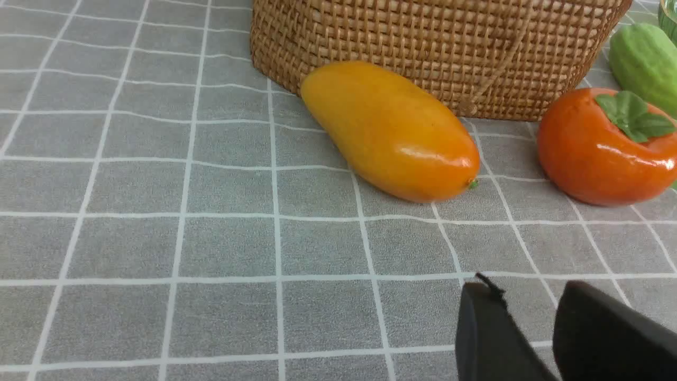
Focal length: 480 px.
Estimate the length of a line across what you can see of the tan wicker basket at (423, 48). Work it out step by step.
True span: about 24.7 cm
Edge pixels: (252, 60), (594, 60)
Span in pixels = 594 - 252 = 342 px
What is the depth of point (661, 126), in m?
0.30
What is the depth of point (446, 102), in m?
0.34
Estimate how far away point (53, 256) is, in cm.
22.9
